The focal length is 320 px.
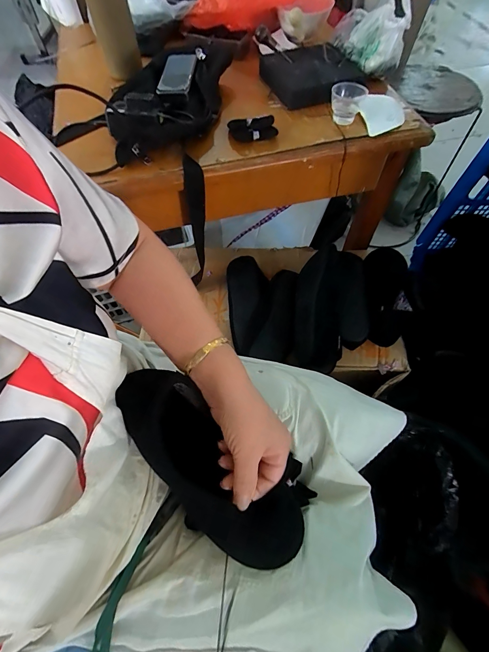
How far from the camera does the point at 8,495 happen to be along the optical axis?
0.18 meters

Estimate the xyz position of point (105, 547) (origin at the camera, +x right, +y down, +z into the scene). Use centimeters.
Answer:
(-11.9, 18.9, 26.9)

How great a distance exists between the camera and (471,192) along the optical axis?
836 mm

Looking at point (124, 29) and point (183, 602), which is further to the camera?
point (124, 29)

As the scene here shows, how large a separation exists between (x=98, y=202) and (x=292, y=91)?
1.478 ft

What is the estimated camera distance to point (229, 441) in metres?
0.30

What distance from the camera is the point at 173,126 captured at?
1.576ft

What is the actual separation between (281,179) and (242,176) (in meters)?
0.07

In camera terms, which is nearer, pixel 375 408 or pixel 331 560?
pixel 331 560

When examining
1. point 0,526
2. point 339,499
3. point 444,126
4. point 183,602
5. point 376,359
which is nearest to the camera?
point 0,526

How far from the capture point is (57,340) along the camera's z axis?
7.75 inches

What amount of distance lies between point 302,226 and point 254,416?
32.89 inches

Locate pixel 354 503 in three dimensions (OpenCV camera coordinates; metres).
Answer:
(0.143, 0.230, 0.409)

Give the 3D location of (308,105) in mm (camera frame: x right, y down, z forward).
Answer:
(111, -384, 550)

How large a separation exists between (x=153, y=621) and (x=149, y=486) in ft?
0.44

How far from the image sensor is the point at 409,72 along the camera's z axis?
34.12 inches

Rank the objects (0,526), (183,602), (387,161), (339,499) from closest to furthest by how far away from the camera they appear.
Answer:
(0,526), (183,602), (339,499), (387,161)

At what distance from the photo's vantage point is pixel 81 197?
257 millimetres

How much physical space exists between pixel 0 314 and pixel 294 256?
670 mm

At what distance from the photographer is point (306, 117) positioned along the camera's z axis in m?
0.53

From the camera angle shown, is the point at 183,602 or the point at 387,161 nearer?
the point at 183,602

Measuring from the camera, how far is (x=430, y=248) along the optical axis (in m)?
1.01

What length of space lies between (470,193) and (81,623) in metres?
1.14
